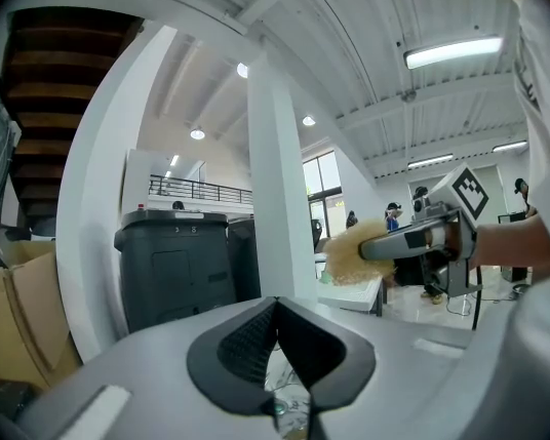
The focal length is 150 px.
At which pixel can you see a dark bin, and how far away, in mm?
(175, 271), 581mm
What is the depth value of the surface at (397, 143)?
about 2692mm
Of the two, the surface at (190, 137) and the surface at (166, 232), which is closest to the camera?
the surface at (166, 232)
